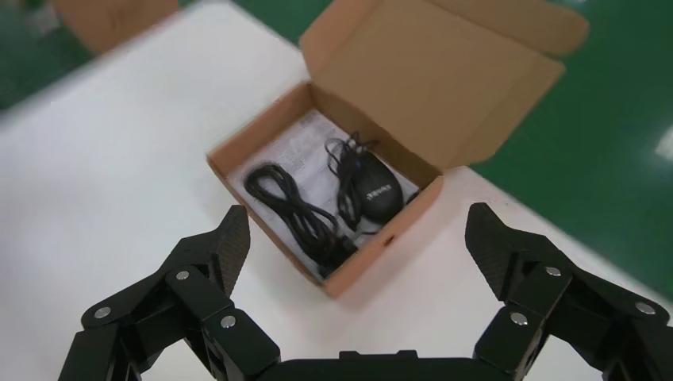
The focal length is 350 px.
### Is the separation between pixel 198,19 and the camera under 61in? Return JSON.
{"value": true}

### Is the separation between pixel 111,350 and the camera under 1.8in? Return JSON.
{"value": false}

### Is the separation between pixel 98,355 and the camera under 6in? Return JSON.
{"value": true}

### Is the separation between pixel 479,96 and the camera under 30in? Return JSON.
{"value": true}

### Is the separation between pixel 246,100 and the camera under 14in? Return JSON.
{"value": false}

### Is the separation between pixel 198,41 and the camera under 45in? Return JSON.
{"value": true}

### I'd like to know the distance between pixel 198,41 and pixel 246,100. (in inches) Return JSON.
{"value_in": 8.5}

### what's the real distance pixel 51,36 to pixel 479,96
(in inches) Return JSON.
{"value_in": 115.1}

